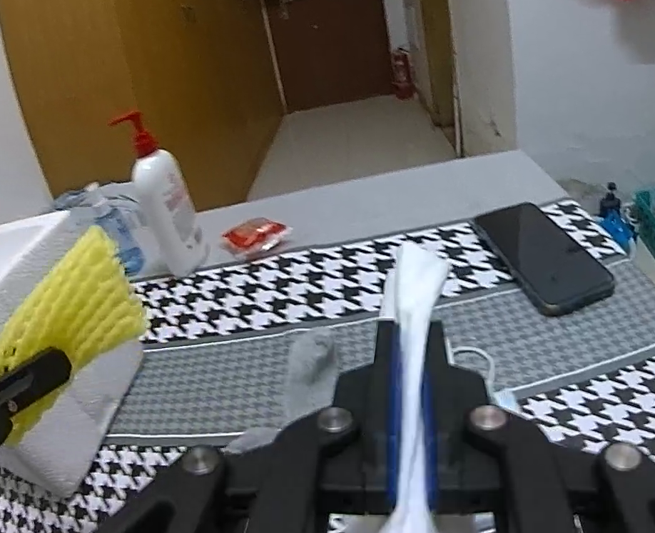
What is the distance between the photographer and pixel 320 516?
6.3 centimetres

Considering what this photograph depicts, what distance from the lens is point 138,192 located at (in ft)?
1.479

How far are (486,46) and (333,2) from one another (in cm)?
246.7

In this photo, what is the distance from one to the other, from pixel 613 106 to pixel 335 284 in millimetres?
1341

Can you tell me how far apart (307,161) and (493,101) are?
5.046ft

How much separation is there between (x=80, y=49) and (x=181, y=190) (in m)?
1.263

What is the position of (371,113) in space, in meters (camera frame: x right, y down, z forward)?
(0.337, -1.239, 3.409)

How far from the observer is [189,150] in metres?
1.821

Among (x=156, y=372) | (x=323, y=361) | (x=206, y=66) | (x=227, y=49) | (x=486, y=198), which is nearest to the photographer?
(x=323, y=361)

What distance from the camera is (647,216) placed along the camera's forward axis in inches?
50.41

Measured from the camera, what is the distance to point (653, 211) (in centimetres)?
125.7

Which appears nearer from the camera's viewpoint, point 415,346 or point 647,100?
point 415,346

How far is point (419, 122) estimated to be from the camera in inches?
118.41

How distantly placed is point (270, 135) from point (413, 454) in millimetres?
3378

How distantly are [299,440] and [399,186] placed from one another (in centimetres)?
52.1

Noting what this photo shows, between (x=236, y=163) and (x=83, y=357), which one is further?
(x=236, y=163)

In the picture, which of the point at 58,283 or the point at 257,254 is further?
the point at 257,254

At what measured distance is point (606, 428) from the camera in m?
0.230

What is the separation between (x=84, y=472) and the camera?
295 mm

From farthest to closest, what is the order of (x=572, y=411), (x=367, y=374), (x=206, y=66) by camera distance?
(x=206, y=66) > (x=572, y=411) > (x=367, y=374)

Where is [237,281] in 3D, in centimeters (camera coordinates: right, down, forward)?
(-10.1, 1.7, 48.1)

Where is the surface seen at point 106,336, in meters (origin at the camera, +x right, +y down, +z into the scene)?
(-0.104, 0.034, 0.184)

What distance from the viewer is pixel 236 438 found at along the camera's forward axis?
30.9 centimetres
